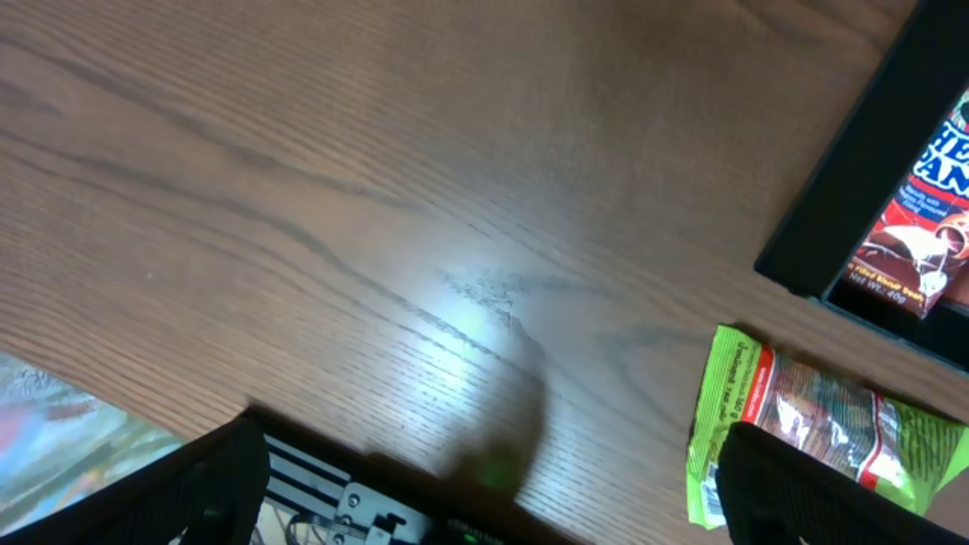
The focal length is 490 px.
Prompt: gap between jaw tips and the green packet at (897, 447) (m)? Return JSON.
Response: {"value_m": 0.321}

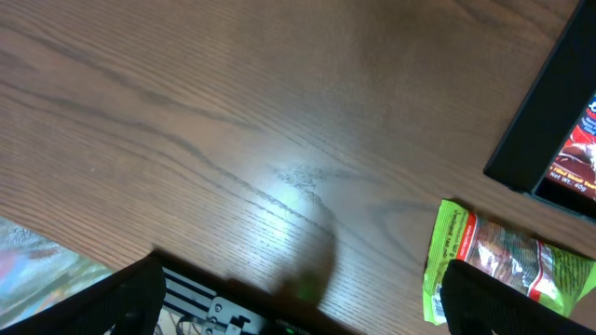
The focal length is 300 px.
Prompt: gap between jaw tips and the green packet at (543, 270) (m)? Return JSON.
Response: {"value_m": 0.315}

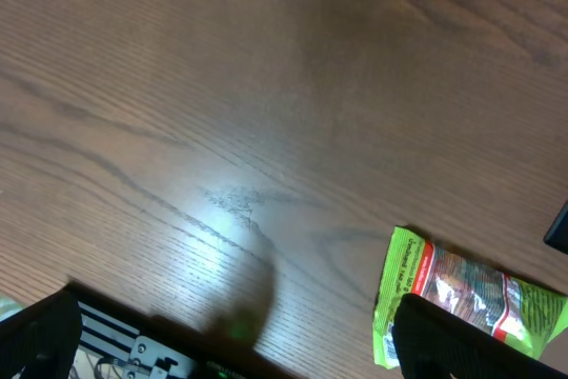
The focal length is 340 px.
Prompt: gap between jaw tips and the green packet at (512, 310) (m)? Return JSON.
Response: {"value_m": 0.317}

